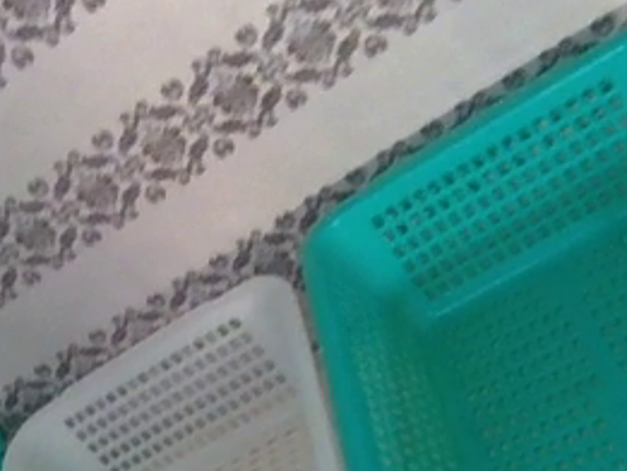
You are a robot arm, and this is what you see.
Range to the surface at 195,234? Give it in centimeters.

The surface at 195,234 has a depth from the camera of 69.1 centimeters.

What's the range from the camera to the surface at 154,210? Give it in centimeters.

The distance from the camera to the surface at 154,210 is 67.5 centimeters.

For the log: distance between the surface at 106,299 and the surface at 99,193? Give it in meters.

The Euclidean distance from the surface at 106,299 to the surface at 99,193 measures 0.097 meters.

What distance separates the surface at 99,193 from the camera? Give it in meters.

The surface at 99,193 appears at a camera distance of 0.659 meters.

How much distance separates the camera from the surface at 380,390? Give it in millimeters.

The surface at 380,390 sits 566 millimeters from the camera.

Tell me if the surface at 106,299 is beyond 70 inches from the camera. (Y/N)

N.

